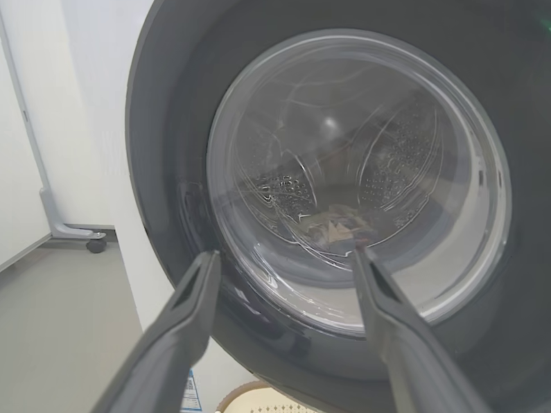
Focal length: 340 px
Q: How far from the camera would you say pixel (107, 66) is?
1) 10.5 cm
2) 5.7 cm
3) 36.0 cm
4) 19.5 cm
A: 3
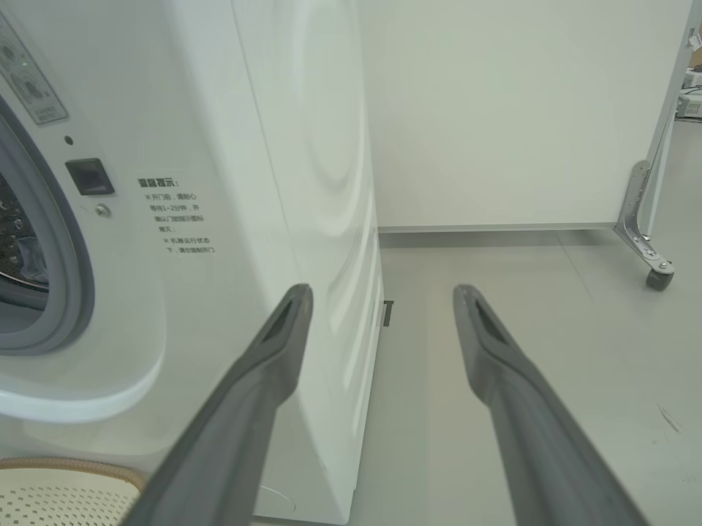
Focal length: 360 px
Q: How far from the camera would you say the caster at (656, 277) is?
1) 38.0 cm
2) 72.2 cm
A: 2
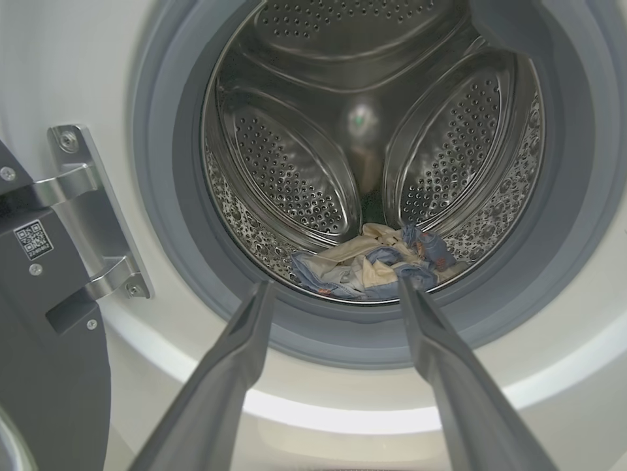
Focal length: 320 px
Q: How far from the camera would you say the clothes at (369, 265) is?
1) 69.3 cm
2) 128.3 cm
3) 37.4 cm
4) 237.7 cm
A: 3
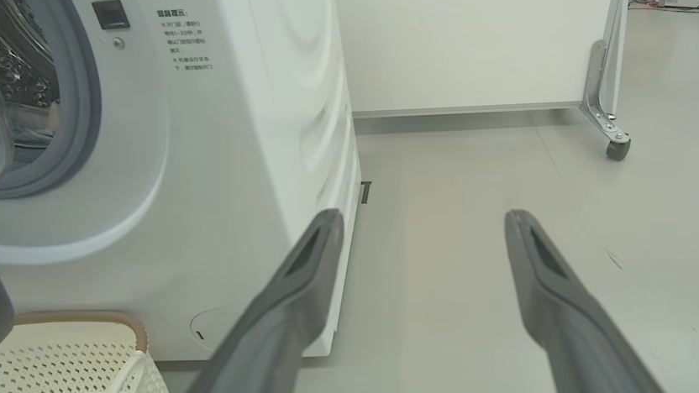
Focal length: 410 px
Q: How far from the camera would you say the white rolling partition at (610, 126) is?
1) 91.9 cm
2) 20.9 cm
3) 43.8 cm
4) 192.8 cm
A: 1
